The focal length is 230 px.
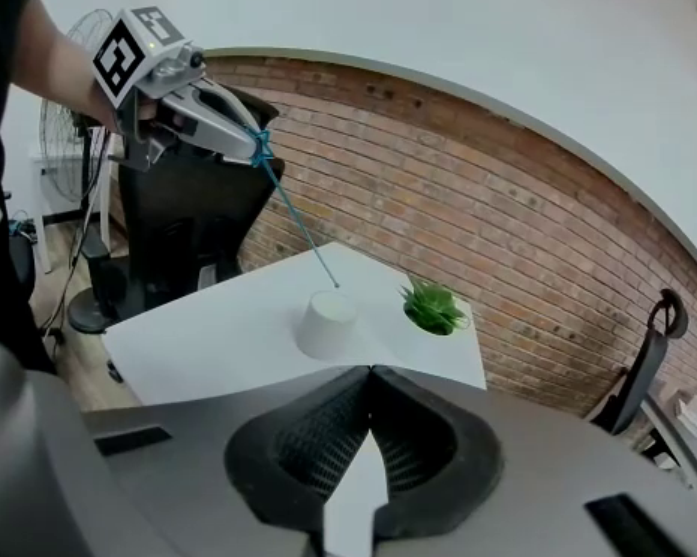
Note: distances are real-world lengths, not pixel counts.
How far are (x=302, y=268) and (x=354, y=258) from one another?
0.264 metres

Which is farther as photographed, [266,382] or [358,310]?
[358,310]

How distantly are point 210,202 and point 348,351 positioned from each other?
58.3cm

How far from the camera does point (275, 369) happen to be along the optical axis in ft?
1.122

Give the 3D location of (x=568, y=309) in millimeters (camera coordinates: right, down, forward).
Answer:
(941, 155, 723)

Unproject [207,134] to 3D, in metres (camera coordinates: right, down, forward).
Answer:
(-0.137, -0.133, 0.174)

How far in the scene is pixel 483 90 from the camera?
0.496 metres

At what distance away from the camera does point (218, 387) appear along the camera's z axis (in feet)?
0.925

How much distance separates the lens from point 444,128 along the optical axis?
26.67 inches

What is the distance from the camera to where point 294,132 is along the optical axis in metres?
0.861

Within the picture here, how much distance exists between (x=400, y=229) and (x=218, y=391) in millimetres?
779

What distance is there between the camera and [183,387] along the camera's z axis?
260mm

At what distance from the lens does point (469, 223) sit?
0.764 meters

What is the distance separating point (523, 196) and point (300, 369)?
0.900 metres

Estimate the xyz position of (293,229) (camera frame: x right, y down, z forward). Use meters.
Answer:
(-0.256, -0.221, 1.015)

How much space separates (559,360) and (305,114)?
163.3 centimetres

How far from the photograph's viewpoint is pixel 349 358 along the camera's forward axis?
410 millimetres

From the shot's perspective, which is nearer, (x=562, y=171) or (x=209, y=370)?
(x=209, y=370)

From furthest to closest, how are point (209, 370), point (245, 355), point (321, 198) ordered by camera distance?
point (321, 198) > point (245, 355) > point (209, 370)

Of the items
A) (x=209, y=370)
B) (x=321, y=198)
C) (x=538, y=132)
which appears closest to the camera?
(x=209, y=370)

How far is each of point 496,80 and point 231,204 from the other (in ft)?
3.139

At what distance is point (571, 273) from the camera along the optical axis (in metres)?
0.677

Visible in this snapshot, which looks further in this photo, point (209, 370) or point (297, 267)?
point (297, 267)
